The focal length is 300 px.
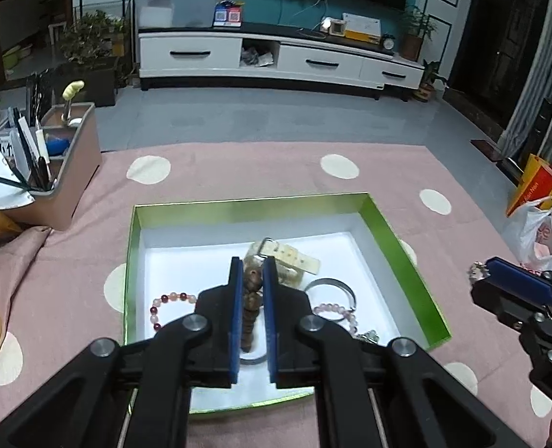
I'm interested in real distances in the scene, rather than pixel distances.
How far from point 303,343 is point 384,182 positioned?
485mm

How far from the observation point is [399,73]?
1892 mm

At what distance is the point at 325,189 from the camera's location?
47.2 centimetres

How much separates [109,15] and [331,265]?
200.1 cm

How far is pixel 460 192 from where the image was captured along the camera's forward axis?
0.54 m

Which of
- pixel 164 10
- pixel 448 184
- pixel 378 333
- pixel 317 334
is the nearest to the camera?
pixel 317 334

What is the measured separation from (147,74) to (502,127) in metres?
2.78

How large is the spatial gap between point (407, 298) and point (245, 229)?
20.1 centimetres

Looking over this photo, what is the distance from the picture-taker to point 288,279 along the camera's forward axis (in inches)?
12.67

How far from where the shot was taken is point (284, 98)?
1.74 meters

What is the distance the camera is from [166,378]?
0.199 feet

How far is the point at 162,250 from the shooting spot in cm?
33.4

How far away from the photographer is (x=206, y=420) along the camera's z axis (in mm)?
221

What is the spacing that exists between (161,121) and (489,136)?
259.4 cm

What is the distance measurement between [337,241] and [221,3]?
1719 millimetres

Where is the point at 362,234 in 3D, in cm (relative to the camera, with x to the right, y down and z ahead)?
(11.3, 1.6, 38.1)

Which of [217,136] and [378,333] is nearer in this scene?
[378,333]

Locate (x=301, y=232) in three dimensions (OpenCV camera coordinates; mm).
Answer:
(32, 12, 380)

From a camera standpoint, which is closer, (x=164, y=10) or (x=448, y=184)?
(x=448, y=184)

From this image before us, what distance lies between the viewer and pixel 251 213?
0.33 m

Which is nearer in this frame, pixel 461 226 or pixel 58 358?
pixel 58 358

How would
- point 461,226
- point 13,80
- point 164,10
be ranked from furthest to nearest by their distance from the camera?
point 13,80 → point 164,10 → point 461,226

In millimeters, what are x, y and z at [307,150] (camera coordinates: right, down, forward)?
(58, -136, 538)
